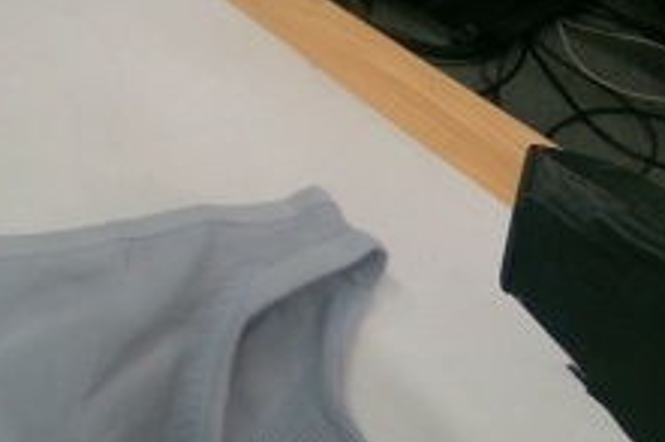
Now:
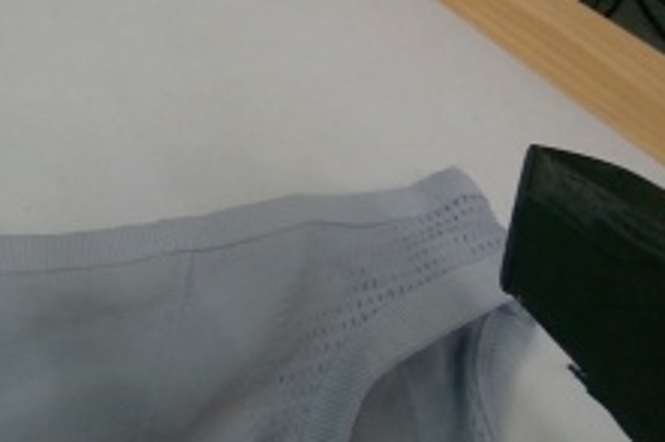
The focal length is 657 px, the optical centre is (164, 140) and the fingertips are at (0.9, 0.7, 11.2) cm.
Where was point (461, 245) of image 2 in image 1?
[316, 234]
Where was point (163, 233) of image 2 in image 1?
[109, 230]
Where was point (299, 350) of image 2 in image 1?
[202, 302]
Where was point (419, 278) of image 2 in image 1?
[285, 255]
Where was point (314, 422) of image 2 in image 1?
[212, 348]
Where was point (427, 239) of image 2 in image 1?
[292, 231]
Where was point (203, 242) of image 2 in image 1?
[137, 233]
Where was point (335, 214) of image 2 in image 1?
[227, 217]
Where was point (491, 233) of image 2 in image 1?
[338, 226]
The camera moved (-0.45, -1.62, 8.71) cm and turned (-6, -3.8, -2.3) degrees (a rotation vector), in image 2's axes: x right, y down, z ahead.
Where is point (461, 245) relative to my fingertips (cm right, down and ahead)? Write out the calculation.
Same point in image 1: (316, 234)
Lens distortion: small
Without the rotation = (316, 234) rotated by (6, 3.8, 2.3) degrees = (358, 173)
Shift in x = 358 − 461 = -103 px
Pixels from centre = 358 − 164 = 194 px
Depth = (focal length × move right − pixels from centre × move ahead) ÷ shift = (657 × (-0.45) − 194 × 8.71) ÷ (-103) = (-295.65 − 1689.74) ÷ (-103) = -1985.39 ÷ (-103) = 19.3 cm
Right of the camera = (x − centre x) × depth ÷ focal length = (461 − 164) × 19.3 ÷ 657 = 8.7 cm
Down from the camera = (y − centre y) × depth ÷ focal length = (245 − 140) × 19.3 ÷ 657 = 3.1 cm
Offset = (right, down, depth) − fingertips = (8.7, 3.1, 19.3) − (0.9, 0.7, 11.2) = (7.8, 2.4, 8.1) cm
Between the fingers? no
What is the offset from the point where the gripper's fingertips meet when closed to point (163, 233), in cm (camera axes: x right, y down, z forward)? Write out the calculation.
Same point in image 1: (109, 230)
Lens distortion: small
Without the rotation = (109, 230) rotated by (6, 3.8, 2.3) degrees = (151, 159)
Shift in y = 159 − 233 = -74 px
Pixels from centre = 159 − 140 = 19 px
Depth = (focal length × move down − pixels from centre × move ahead) ÷ shift = (657 × (-1.62) − 19 × 8.71) ÷ (-74) = (-1064.34 − 165.49) ÷ (-74) = -1229.83 ÷ (-74) = 16.6 cm
Right of the camera = (x − centre x) × depth ÷ focal length = (163 − 164) × 16.6 ÷ 657 = 0.0 cm
Down from the camera = (y − centre y) × depth ÷ focal length = (233 − 140) × 16.6 ÷ 657 = 2.3 cm
Offset = (right, down, depth) − fingertips = (0.0, 2.3, 16.6) − (0.9, 0.7, 11.2) = (-0.9, 1.6, 5.4) cm
Between the fingers? no
